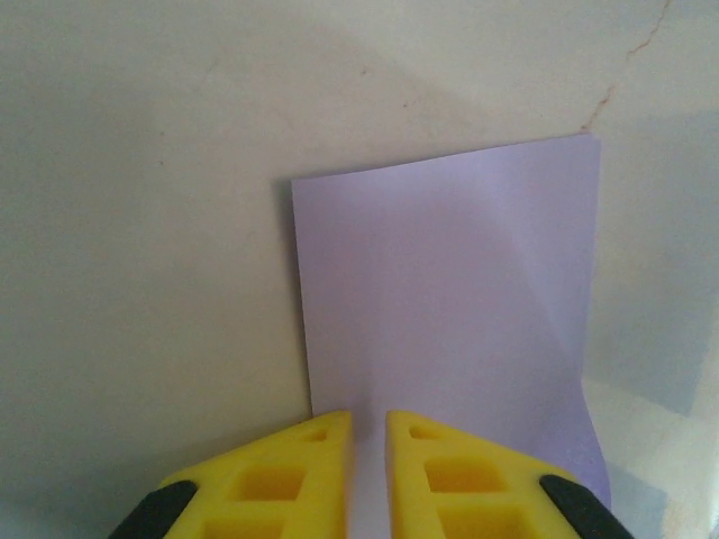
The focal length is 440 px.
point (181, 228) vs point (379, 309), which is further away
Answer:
point (379, 309)
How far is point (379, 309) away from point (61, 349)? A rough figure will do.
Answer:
2 inches
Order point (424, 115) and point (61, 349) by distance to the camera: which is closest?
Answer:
point (61, 349)
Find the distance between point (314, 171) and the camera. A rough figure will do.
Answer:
3 inches
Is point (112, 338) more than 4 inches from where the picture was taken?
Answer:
no
